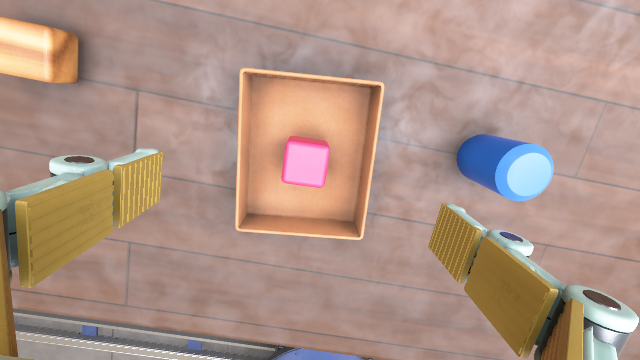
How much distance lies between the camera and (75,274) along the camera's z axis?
16.76 inches

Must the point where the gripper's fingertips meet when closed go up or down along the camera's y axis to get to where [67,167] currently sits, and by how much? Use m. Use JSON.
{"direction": "up", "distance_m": 0.019}

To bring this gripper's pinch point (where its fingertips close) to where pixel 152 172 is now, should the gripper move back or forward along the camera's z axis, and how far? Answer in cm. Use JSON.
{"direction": "back", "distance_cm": 2.3}

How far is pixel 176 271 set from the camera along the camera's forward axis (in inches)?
16.92

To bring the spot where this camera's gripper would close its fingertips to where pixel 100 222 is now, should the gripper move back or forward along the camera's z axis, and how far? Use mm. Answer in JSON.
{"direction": "back", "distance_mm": 61}

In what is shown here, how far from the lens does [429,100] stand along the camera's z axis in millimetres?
382

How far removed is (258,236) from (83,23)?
12.53 inches

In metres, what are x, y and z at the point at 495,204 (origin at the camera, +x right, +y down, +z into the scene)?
(0.237, 0.033, 0.420)

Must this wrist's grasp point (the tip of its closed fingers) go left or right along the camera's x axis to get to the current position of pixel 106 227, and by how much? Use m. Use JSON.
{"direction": "left", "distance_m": 0.088}

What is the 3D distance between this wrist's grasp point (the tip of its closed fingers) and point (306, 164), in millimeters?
145

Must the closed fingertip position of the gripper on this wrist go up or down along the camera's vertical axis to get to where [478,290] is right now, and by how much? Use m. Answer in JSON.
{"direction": "down", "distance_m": 0.040}

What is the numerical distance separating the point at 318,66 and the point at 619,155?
1.346 feet

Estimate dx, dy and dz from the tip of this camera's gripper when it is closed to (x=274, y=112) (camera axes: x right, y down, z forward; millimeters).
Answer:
(-44, -95, 175)

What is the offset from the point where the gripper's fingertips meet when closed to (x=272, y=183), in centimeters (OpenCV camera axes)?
(-5.0, -0.9, 19.8)

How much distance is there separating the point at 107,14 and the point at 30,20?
3.35 inches

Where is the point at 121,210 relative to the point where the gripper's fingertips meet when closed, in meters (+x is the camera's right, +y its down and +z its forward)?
(-0.088, 0.001, -0.046)

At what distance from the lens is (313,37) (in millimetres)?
359

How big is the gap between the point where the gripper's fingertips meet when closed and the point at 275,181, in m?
0.20

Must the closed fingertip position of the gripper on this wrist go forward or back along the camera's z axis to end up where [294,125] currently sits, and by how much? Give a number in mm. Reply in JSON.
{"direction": "forward", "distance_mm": 180}

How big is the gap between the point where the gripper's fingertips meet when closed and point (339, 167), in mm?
201
